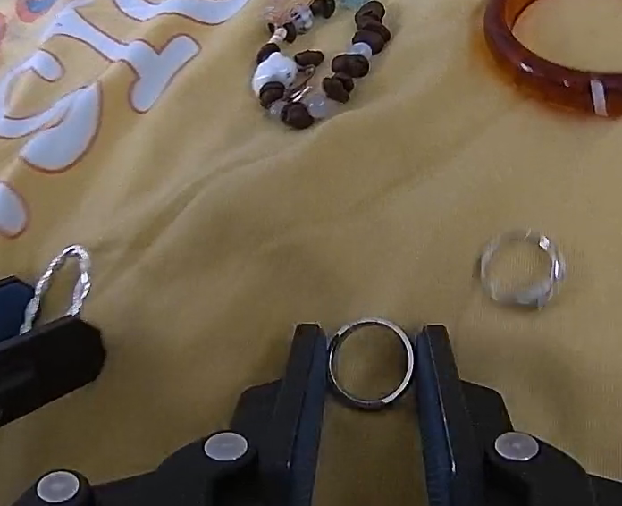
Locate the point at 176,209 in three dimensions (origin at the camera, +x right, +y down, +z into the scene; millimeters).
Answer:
(-41, -13, 164)

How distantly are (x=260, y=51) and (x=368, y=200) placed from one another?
0.288ft

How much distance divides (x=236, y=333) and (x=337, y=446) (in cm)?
3.8

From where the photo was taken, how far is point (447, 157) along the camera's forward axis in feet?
0.47

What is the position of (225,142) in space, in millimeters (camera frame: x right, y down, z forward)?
(-28, -35, 175)

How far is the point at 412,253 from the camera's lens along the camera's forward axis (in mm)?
131

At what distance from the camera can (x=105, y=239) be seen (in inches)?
6.46

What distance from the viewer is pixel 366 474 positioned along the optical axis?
0.11 metres

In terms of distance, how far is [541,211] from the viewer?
0.12 metres

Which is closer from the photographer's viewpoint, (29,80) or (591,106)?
(591,106)

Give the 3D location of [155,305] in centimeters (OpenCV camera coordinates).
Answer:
(-4.2, 1.5, 14.6)

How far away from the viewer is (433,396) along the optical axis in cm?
9.2

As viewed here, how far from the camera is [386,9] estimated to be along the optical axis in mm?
189

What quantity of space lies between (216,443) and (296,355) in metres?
0.03

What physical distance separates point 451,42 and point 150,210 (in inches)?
4.36

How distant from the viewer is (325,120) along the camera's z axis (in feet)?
0.55

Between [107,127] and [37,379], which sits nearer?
[37,379]

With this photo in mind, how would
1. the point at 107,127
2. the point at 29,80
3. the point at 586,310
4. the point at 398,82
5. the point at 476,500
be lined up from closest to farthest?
the point at 476,500, the point at 586,310, the point at 398,82, the point at 107,127, the point at 29,80

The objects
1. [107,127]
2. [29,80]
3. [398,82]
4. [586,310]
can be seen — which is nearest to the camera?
[586,310]

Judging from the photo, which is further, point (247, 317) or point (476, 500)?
point (247, 317)

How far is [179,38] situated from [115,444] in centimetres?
15.9

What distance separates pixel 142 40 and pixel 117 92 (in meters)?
0.03

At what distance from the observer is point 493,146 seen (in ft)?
0.46
